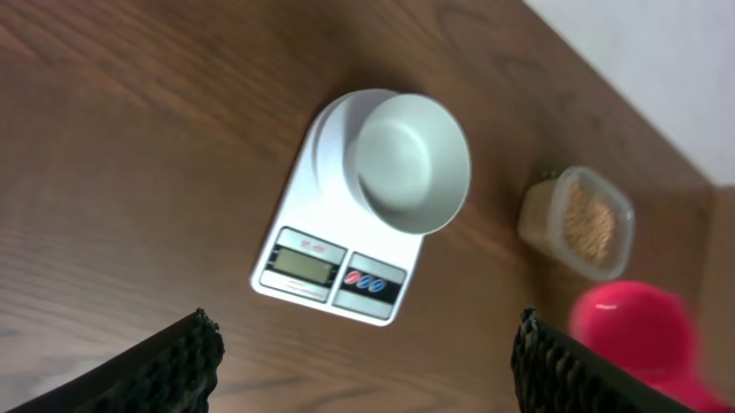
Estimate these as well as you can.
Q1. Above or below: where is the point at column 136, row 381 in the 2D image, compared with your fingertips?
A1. The point at column 136, row 381 appears below the fingertips in the 2D image.

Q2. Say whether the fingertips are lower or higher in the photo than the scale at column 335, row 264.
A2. In the photo, the fingertips appear lower than the scale at column 335, row 264.

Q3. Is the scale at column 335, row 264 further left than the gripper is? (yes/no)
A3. yes

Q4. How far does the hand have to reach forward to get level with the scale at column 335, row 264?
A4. 220 mm more.

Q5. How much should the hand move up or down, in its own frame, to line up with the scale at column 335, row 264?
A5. It's 130 mm down.

